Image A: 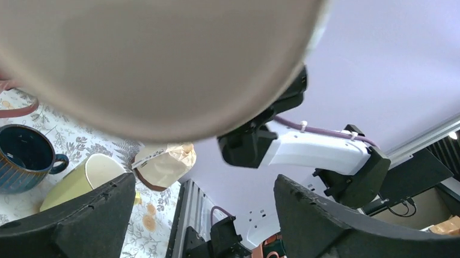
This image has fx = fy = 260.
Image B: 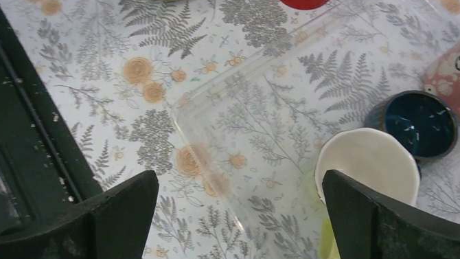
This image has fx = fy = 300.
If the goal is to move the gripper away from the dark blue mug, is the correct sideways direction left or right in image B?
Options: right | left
left
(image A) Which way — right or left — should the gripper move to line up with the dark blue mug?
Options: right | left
left
